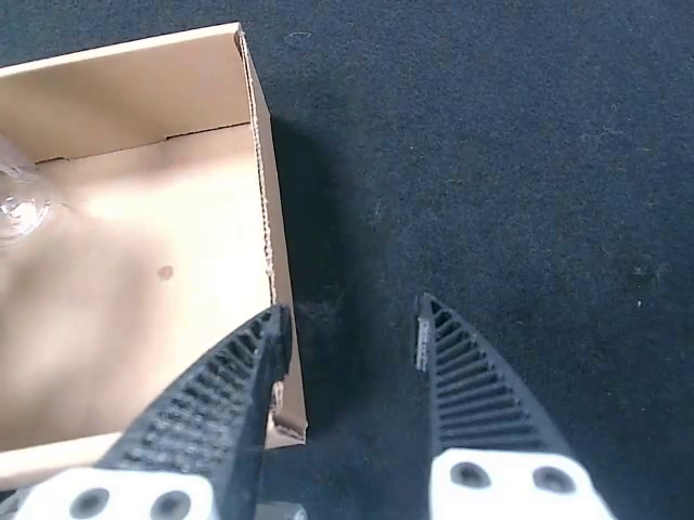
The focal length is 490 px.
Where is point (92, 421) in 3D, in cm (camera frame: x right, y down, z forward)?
(-8.8, 6.0, 17.7)

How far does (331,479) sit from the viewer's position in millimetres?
169

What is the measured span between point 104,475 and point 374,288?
0.426 feet

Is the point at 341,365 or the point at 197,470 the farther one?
the point at 341,365

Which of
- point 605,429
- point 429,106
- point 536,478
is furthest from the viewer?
point 429,106

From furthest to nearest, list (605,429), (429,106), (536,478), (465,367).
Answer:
1. (429,106)
2. (605,429)
3. (465,367)
4. (536,478)

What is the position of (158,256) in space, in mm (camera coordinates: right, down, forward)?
(-73, 1, 200)

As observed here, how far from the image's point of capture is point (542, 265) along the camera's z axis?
0.627 ft

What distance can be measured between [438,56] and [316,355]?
0.157 metres

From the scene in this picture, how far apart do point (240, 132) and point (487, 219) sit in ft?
0.372

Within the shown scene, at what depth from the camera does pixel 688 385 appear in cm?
16.7

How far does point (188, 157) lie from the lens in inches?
8.55

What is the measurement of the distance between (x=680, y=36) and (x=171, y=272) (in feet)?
0.829

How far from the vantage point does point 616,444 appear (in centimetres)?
16.3

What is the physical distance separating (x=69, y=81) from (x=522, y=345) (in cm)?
19.4

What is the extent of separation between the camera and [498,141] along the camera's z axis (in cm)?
21.7

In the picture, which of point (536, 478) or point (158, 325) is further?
point (158, 325)

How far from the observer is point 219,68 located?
0.188 meters

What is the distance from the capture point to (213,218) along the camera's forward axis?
204mm

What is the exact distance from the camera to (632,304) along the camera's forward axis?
0.594 ft

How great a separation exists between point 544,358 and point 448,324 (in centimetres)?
7.7

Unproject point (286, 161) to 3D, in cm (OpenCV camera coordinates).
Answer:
(-2.5, -4.2, 22.7)

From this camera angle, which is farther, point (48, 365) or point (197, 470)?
point (48, 365)
